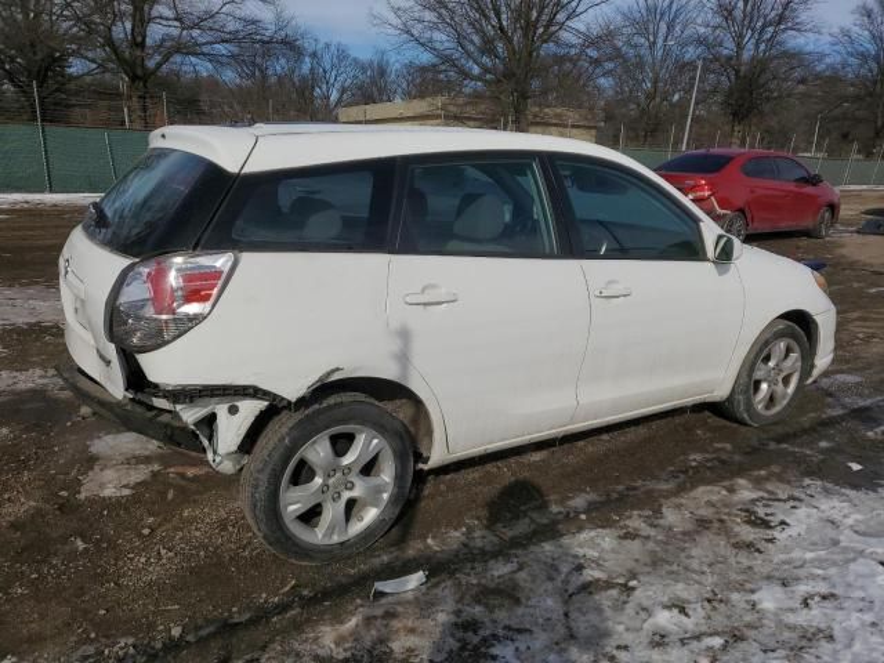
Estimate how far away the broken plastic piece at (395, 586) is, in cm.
277.3
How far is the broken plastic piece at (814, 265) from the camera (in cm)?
493.4
